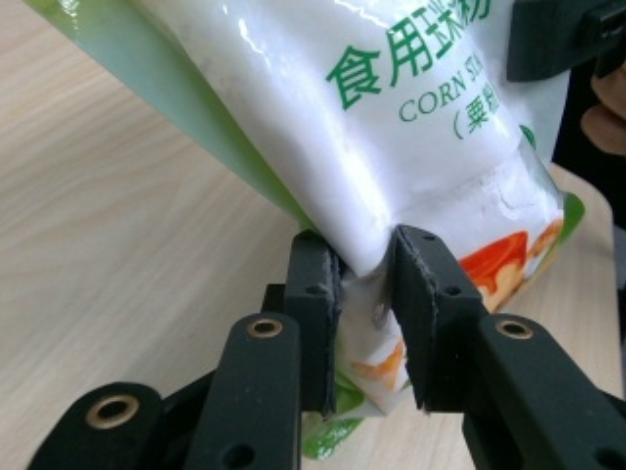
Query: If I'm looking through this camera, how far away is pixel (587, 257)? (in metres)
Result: About 0.261 metres.
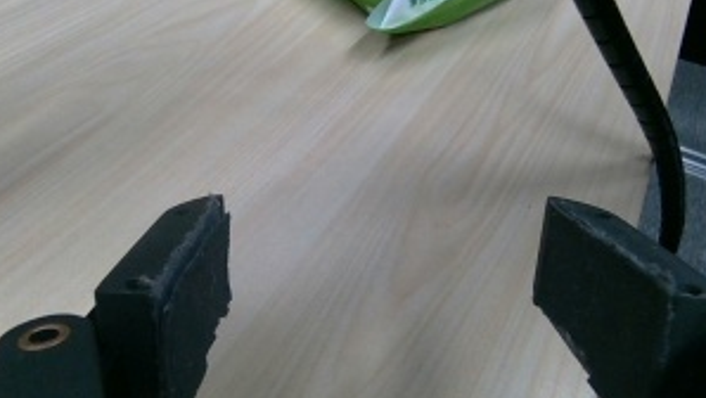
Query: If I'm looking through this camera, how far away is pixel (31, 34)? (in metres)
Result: About 0.272 metres.
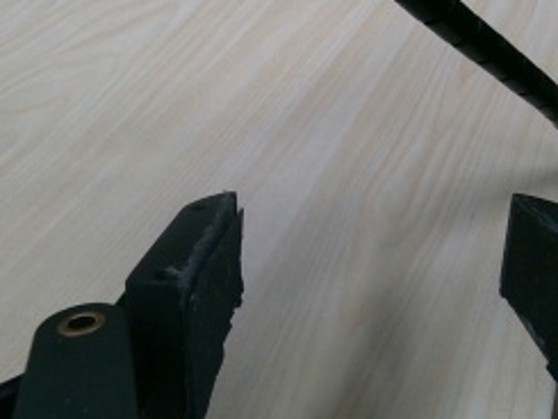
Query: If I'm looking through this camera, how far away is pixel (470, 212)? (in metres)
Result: About 0.197 metres.
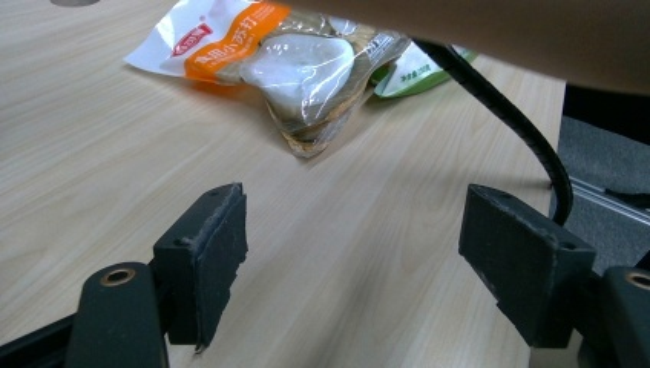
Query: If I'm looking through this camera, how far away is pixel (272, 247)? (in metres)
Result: About 0.189 metres.
